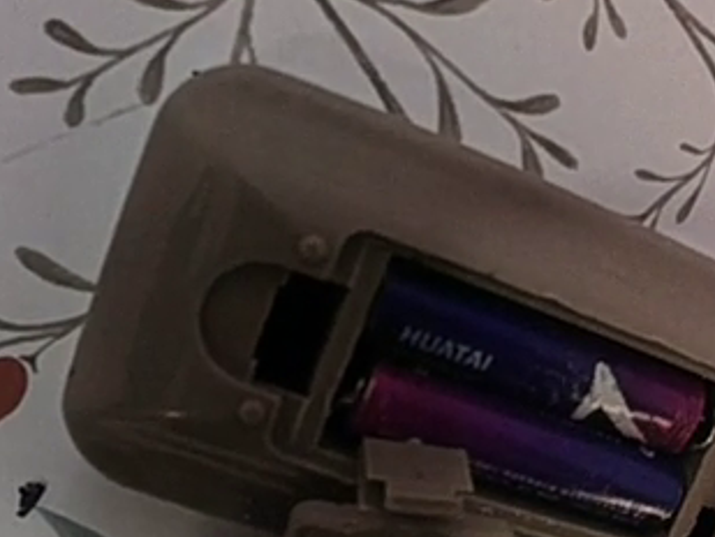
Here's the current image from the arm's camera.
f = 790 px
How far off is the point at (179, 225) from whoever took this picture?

0.08 meters

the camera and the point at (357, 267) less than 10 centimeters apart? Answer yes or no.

Yes

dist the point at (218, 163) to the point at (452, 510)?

0.04 meters

